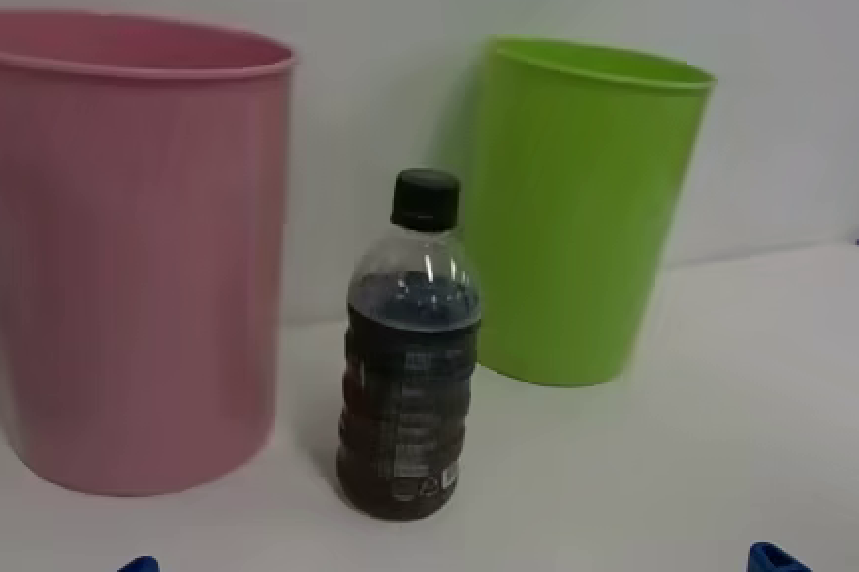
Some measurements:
The length of the bottle is what? (in m) Roughly is fine. Tell me briefly. Answer: About 0.19 meters.
The bottle — how wide is it in reality? (in m) Roughly is fine. Tell me briefly. Answer: Something like 0.07 meters.
What is the Euclidean distance between the pink bin near (133, 250) and the bottle near (410, 357)? (in m) Roughly is fine. Tell me briefly. Answer: roughly 0.13 meters
